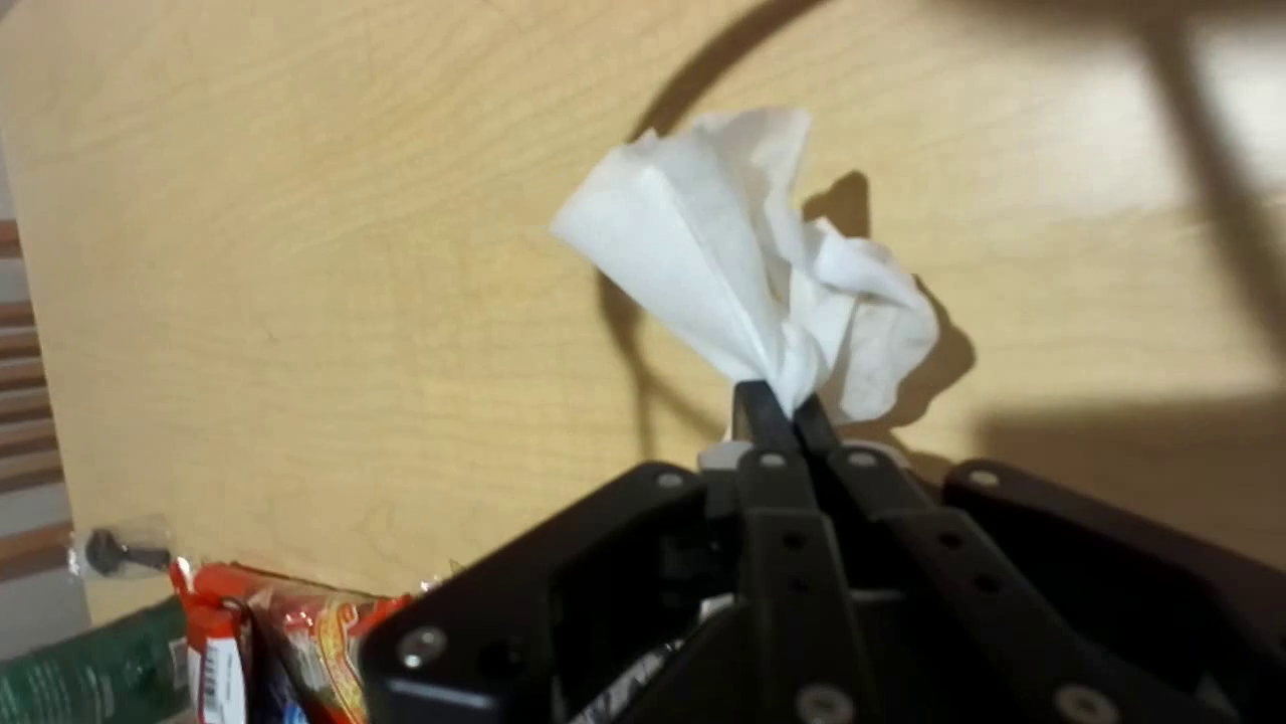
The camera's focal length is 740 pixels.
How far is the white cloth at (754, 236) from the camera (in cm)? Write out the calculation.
Physical size ≈ 7.9 cm
Opposite edges: (639, 141), (914, 368)
Size in the image = √((914 − 639)² + (368 − 141)²) = 357 px
Distance = focal length × physical size ÷ size in the image = 740 × 7.9 ÷ 357 = 16.4 cm
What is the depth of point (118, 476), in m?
0.528
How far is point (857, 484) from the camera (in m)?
0.123
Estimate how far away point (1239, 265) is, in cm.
14.8
